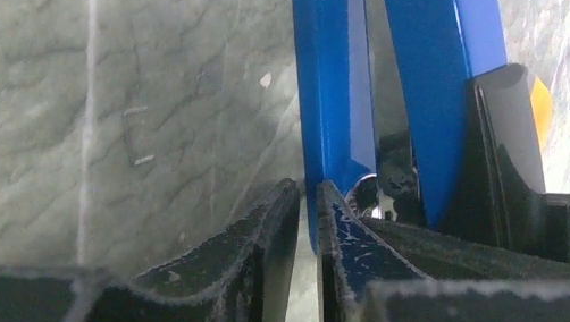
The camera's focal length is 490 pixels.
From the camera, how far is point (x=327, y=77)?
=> 5.6 inches
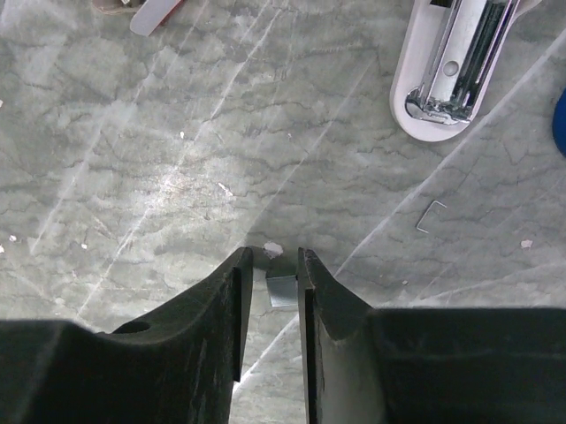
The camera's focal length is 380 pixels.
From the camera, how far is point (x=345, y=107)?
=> 5.0 inches
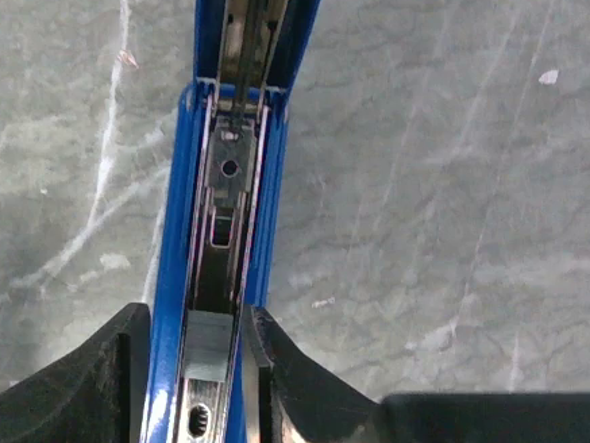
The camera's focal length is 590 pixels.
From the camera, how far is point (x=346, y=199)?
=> 7.2 inches
